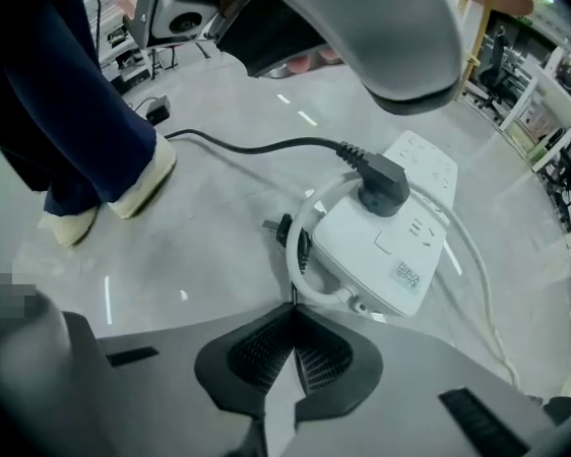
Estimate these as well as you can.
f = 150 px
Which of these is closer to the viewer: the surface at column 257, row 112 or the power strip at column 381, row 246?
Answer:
power strip at column 381, row 246
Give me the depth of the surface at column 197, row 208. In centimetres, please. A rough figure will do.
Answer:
15
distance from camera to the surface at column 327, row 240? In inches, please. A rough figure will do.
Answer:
4
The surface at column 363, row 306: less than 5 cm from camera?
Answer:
No
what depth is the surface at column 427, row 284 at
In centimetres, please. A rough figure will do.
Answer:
8
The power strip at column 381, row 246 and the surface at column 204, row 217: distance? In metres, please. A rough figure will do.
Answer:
0.16
